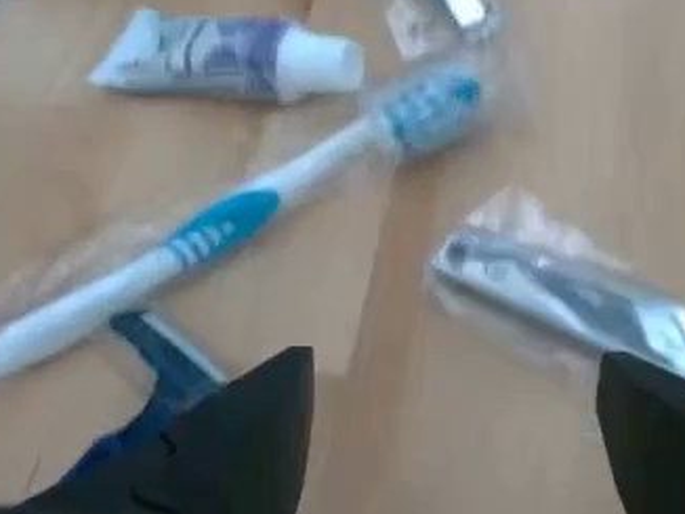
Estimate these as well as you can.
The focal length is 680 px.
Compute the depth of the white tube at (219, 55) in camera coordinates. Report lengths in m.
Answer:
Around 0.210 meters.
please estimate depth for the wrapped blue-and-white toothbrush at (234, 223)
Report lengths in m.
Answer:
I'd say 0.186 meters.
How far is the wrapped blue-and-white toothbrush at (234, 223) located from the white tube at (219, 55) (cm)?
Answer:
About 5.9 centimeters, straight-line.
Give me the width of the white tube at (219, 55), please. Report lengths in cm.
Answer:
Approximately 2.5 centimeters.
